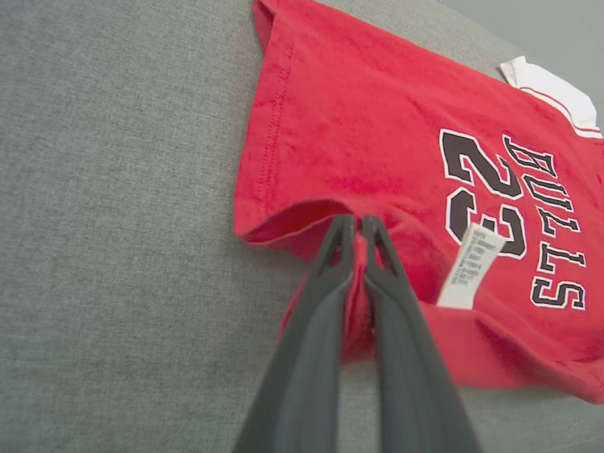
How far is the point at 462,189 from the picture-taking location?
0.24m

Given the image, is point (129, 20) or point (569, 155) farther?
point (569, 155)

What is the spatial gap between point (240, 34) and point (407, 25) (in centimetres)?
17.9

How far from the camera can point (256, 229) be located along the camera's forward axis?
6.69 inches

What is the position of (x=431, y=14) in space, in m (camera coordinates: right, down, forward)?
(0.143, -0.236, 0.344)

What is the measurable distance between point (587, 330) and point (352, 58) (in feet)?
0.94

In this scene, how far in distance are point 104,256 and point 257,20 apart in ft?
0.59

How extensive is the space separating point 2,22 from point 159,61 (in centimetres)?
7.6

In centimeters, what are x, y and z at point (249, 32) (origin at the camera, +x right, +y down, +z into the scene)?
(-3.6, -13.3, 22.8)

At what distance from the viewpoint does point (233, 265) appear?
6.93 inches

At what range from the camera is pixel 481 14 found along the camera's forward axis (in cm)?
69.7

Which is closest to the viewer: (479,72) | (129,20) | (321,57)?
(129,20)

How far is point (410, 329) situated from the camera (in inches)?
2.70

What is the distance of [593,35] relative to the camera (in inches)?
27.28

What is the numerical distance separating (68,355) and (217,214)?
0.08m

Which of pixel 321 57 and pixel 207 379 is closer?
pixel 207 379

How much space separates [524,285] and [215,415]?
0.721 ft

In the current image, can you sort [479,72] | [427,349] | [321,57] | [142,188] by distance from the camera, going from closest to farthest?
[427,349]
[142,188]
[321,57]
[479,72]

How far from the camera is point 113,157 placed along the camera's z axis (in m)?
0.17

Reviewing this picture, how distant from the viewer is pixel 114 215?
0.541ft

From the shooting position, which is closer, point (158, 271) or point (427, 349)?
point (427, 349)

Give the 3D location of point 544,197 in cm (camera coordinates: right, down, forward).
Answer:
(21.5, -2.5, 27.2)

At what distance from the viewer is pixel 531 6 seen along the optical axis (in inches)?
26.03
